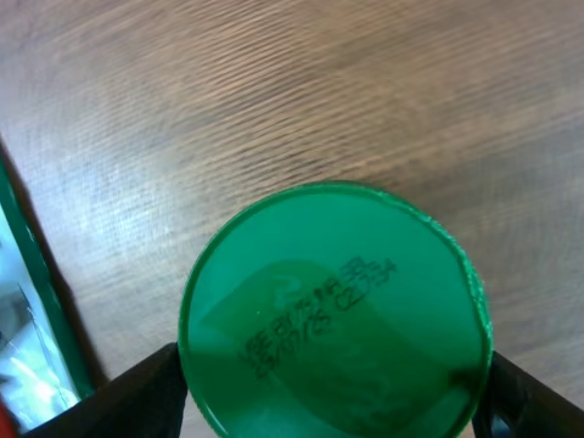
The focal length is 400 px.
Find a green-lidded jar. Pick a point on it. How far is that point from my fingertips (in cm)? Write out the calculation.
Where the fingertips would meet: pixel (326, 363), depth ≈ 9.5 cm
Green-lidded jar: pixel (337, 333), depth ≈ 8.0 cm
Ahead = object depth − fingertip depth = 8.0 − 9.5 = -1.5 cm
Right of the fingertips ≈ 0.2 cm
Down from the fingertips ≈ -1.1 cm
Total distance = √(ahead² + right² + down²) = √((-1.5)² + 0.2² + (-1.1)²) = 1.9 cm
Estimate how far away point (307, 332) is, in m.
0.081
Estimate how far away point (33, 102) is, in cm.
17.2
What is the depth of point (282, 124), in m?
0.163
